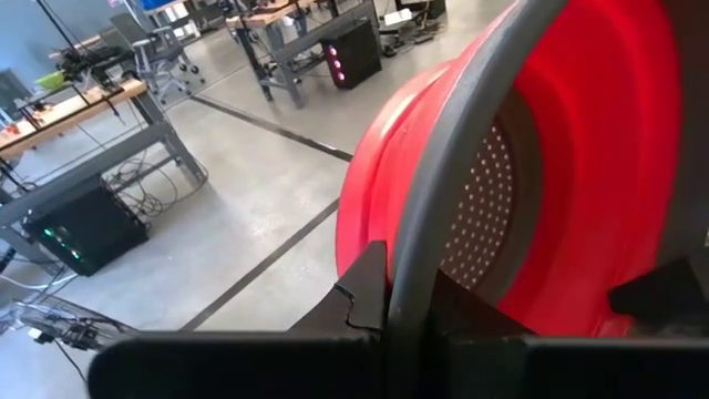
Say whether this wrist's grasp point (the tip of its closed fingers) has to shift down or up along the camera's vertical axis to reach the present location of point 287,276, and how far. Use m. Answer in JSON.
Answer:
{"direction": "down", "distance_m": 0.386}

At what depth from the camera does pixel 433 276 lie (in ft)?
0.23

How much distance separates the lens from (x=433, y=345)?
65 mm

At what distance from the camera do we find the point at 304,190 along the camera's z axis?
252.8cm

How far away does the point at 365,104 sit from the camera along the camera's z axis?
10.635 feet

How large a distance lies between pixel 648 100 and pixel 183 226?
9.268 ft

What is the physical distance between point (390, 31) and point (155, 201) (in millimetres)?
3087

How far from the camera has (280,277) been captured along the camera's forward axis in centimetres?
194.3

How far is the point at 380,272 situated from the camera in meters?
0.08

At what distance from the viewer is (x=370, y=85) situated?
11.595 feet

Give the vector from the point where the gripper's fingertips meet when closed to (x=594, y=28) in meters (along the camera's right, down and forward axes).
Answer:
(0.084, -0.087, 0.030)

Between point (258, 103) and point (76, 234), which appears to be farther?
point (258, 103)

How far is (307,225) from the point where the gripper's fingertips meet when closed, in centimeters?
213.4

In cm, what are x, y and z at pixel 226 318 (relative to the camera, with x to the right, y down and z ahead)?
(-66.4, 59.7, 182.2)

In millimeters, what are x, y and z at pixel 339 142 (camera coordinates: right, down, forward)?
(-134, -463, 2814)

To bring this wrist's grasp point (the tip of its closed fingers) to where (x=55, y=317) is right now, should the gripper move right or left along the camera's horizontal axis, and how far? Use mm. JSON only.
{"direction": "left", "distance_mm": 1196}

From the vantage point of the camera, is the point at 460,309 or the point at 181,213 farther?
the point at 181,213

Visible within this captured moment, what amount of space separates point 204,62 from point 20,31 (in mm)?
2127

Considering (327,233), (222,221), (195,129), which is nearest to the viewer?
(327,233)

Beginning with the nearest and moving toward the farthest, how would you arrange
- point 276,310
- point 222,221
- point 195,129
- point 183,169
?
point 276,310 < point 222,221 < point 183,169 < point 195,129

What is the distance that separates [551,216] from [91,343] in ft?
5.76

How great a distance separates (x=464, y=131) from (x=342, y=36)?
3.64m

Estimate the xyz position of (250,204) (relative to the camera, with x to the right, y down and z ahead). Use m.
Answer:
(-0.762, 0.021, 2.583)

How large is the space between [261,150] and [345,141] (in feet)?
2.74

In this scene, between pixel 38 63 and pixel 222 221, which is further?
pixel 38 63

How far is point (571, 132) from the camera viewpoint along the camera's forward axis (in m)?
0.18

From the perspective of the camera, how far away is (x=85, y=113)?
2.40 m
